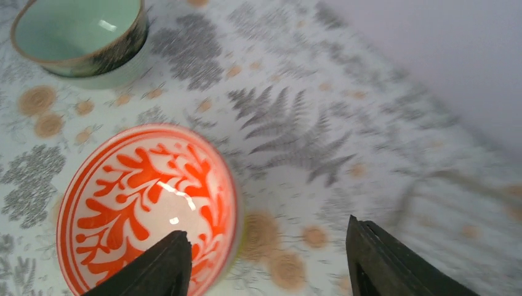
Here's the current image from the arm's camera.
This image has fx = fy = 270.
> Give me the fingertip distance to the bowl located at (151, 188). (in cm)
13.8 centimeters.
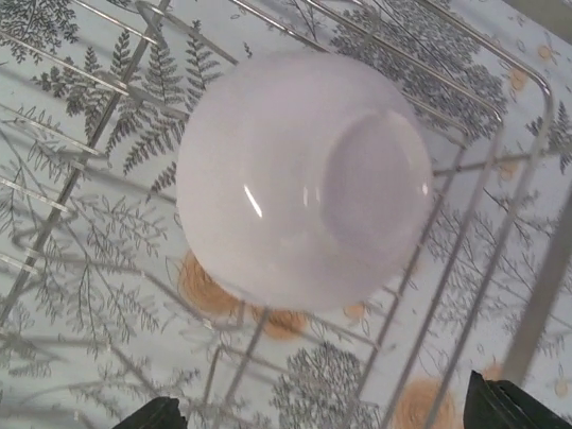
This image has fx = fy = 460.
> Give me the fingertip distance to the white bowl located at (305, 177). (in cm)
7.9 centimeters.
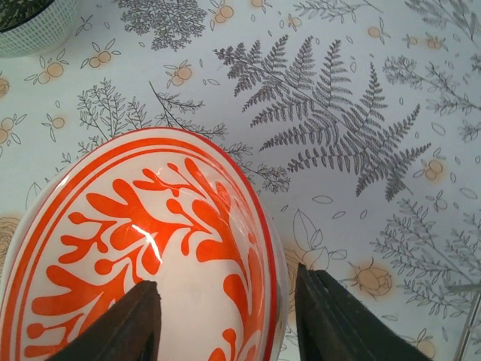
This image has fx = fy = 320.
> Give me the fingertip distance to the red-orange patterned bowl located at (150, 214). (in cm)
6.0 centimeters.
